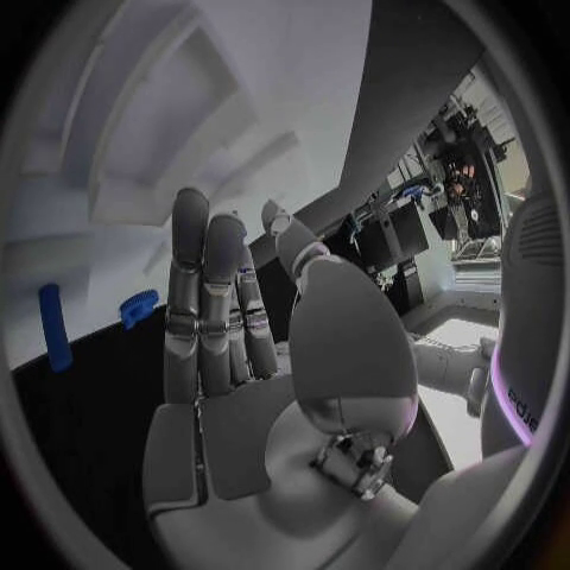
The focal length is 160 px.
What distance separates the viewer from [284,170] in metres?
0.119

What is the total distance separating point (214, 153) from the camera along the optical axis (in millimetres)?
70

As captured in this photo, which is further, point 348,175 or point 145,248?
point 348,175

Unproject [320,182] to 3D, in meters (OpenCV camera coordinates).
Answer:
(0.048, -0.101, 0.178)

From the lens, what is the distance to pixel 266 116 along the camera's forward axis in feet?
0.215

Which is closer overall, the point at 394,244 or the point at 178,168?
the point at 178,168

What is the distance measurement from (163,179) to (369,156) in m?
0.231

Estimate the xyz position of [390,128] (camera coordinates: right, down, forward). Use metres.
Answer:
(0.121, -0.138, 0.119)

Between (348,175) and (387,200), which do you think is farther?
(387,200)

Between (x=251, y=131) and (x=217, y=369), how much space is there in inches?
4.14

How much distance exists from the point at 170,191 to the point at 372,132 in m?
0.185

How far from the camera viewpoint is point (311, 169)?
0.457 ft

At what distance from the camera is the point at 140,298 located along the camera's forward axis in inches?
6.43

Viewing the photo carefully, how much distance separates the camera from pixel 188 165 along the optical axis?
2.60 inches

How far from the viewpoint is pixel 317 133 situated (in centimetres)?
9.5

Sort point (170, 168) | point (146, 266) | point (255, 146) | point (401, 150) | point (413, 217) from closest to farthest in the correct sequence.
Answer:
point (170, 168)
point (255, 146)
point (146, 266)
point (401, 150)
point (413, 217)

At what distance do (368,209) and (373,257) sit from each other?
0.977ft

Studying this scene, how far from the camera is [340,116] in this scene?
85mm

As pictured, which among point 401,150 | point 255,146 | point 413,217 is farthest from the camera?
point 413,217

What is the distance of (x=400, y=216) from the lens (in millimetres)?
871

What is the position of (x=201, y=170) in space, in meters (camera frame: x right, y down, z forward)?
(-0.045, -0.052, 0.075)

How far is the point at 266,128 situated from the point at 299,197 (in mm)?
124

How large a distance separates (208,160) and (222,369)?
9.2 centimetres
